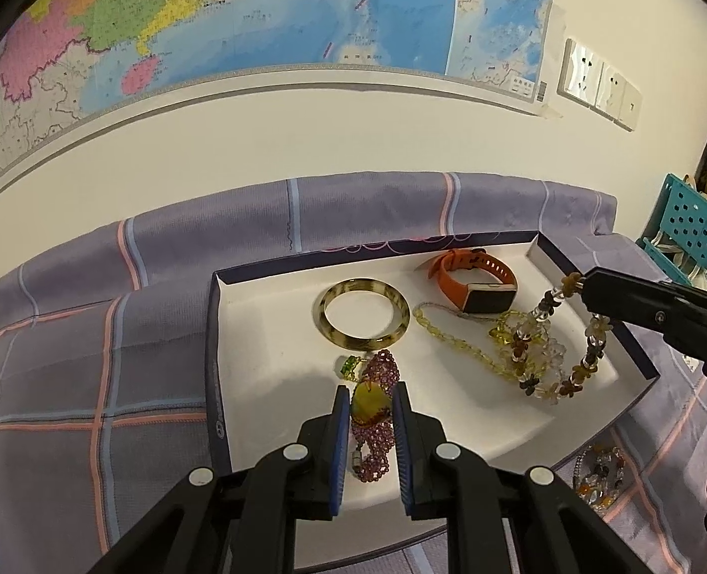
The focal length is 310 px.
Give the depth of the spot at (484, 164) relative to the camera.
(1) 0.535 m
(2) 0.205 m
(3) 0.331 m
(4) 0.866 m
3
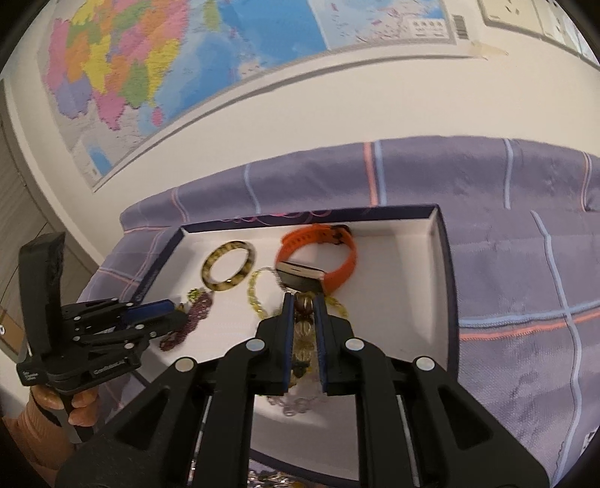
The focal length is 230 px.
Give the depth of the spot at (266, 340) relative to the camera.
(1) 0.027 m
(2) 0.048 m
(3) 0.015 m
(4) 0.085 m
4
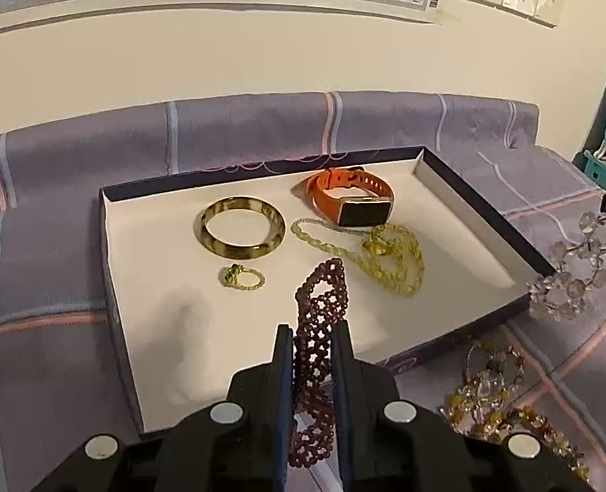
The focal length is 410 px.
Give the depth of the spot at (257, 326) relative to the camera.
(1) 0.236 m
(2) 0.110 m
1
